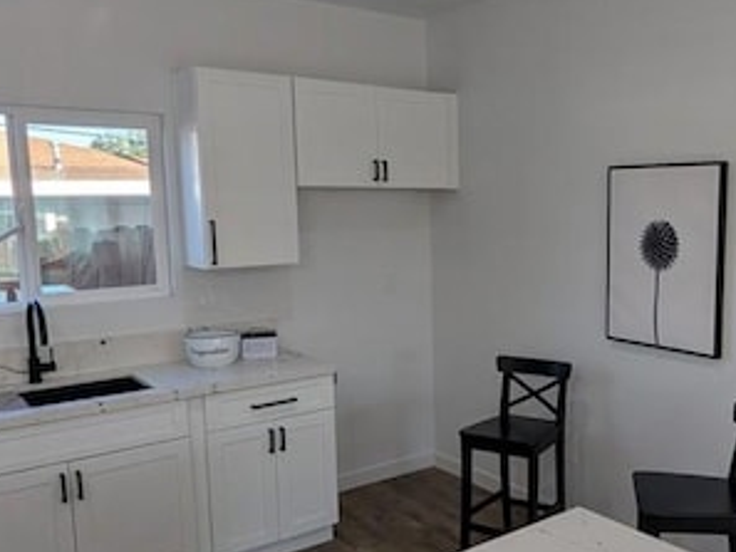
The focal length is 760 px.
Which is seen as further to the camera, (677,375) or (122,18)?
(122,18)

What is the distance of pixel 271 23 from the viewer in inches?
157

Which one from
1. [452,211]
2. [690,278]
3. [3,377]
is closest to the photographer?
[690,278]

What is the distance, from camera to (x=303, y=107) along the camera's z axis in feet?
12.3

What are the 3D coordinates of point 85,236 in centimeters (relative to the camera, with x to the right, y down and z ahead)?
(-122, -17, 371)

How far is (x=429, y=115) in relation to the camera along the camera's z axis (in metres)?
4.10

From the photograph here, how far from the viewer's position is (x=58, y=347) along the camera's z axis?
3.60 meters

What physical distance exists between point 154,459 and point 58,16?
1.90 m

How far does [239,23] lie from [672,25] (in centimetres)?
208

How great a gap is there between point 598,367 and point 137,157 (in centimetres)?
234

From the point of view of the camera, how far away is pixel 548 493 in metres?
3.76

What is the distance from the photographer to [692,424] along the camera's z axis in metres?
2.93

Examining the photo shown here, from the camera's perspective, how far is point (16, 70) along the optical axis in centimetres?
347

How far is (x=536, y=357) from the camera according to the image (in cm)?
375

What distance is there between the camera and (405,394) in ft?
14.9

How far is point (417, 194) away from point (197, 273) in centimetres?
133

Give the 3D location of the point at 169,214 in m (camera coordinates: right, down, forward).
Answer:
(-0.89, -0.29, 3.81)

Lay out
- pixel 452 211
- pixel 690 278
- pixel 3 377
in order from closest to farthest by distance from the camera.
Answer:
1. pixel 690 278
2. pixel 3 377
3. pixel 452 211

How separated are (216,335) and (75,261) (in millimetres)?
678

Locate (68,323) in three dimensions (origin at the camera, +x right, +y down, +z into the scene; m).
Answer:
(-1.27, 0.21, 3.63)

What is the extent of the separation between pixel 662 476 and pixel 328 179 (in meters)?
2.13

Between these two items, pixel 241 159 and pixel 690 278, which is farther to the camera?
pixel 241 159

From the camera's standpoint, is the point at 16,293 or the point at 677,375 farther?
the point at 16,293
